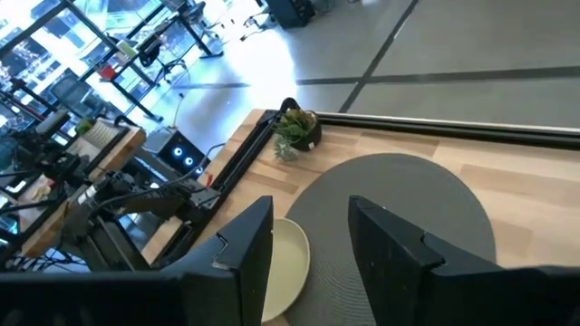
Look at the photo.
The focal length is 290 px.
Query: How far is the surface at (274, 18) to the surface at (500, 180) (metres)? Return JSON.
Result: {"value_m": 3.96}
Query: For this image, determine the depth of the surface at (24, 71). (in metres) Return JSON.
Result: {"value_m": 3.31}
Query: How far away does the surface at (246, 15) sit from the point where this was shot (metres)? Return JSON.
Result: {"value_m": 4.24}
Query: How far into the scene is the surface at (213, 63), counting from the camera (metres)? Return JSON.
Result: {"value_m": 4.23}
